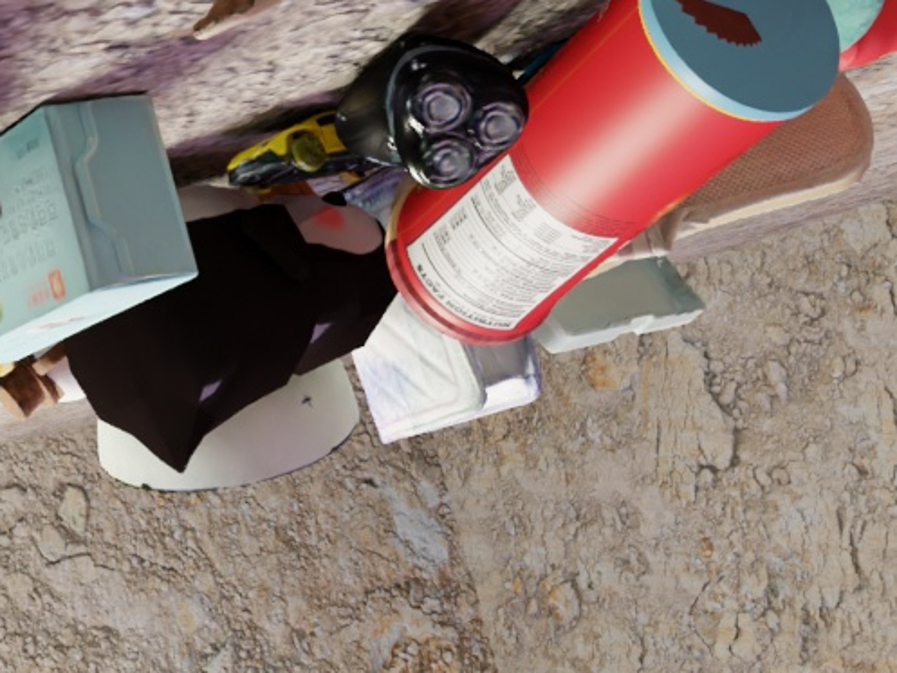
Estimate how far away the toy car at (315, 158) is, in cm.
76.9
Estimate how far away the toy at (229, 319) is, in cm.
85.0
